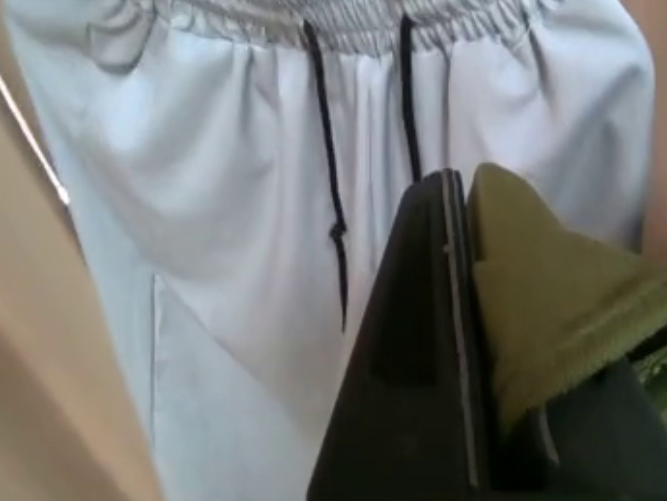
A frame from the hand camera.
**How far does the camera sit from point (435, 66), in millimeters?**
Maybe 262 mm.

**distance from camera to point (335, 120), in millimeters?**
It's roughly 314 mm from the lens.

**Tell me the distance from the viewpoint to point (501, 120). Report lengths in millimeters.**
I'd say 251 mm.

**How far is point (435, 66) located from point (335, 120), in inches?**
That's roughly 2.7 in.

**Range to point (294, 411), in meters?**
I'd say 0.570 m.

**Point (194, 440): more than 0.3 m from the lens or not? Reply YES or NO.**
YES

